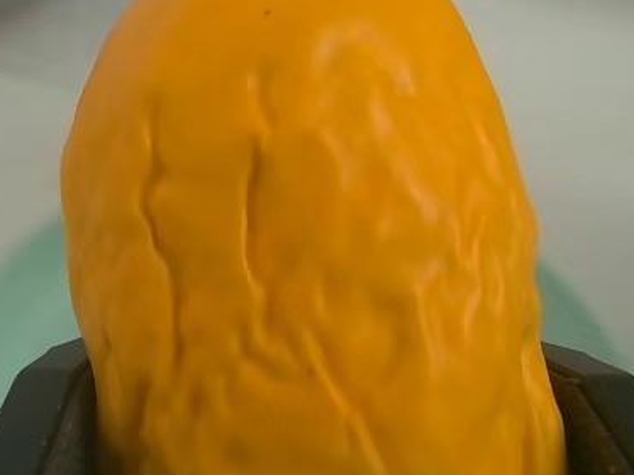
Point to the fruit, then give the depth in centimeters.

[314, 329], 6.2cm

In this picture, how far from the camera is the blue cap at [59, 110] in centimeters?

This image doesn't seem to have a blue cap in it.

What is the distance between the camera and the spot at [131, 416] in centimeters?

From the lens, the spot at [131, 416] is about 6.6cm away.

